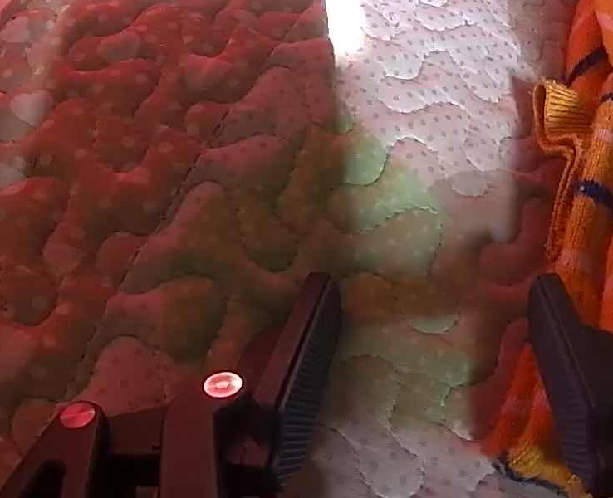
Comparing how far the surface at (210, 24) and the quilt near (108, 178) are from the camera, the farther is the surface at (210, 24).
Measured point to point, the quilt near (108, 178) and the surface at (210, 24) are 0.063 meters apart.
From the viewpoint, the surface at (173, 256) is farther than the surface at (135, 436) by approximately 0.039 meters.
Measured from the camera, the surface at (402, 417) is 0.114 meters away.
